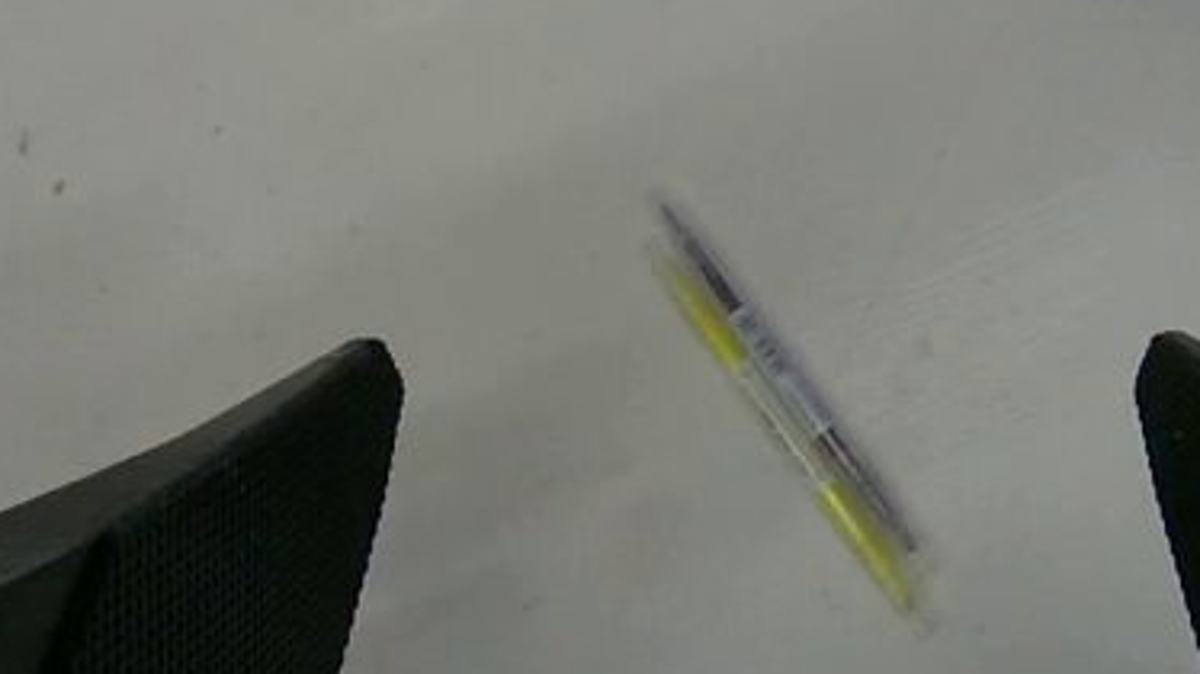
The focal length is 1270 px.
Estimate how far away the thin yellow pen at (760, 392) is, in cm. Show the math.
True size ~ 13.9 cm
Endpoints: (656, 254), (916, 600)
Size in pixels = sqrt((916 - 656)**2 + (600 - 254)**2) = 433 px
Distance from the camera = focal length * true size / size in pixels = 1270 * 13.9 / 433 = 40.8 cm
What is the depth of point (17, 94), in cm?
49.9
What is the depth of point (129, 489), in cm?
10.1
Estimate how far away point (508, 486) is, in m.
0.419
